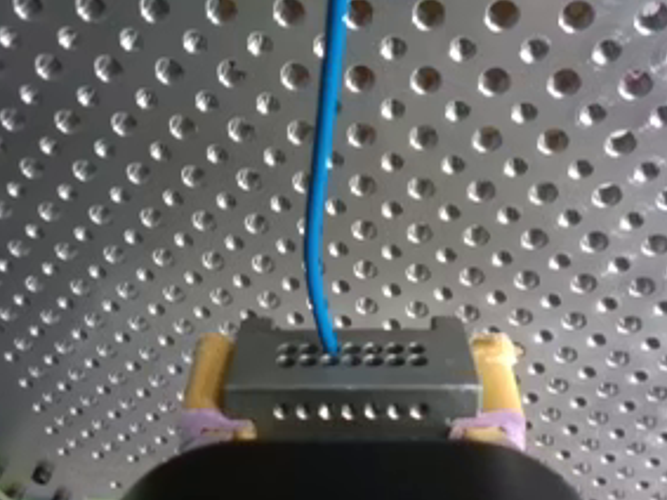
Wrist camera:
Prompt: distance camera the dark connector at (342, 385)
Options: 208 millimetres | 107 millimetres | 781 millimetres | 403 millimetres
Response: 107 millimetres

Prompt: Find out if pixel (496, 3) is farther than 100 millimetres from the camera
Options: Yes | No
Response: Yes

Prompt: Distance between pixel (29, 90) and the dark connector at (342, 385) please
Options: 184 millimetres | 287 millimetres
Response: 184 millimetres

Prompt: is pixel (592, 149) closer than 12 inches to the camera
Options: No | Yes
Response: Yes

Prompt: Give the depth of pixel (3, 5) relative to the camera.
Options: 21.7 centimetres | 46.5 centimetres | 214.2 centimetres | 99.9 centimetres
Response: 21.7 centimetres

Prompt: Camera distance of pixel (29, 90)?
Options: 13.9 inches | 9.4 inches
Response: 9.4 inches

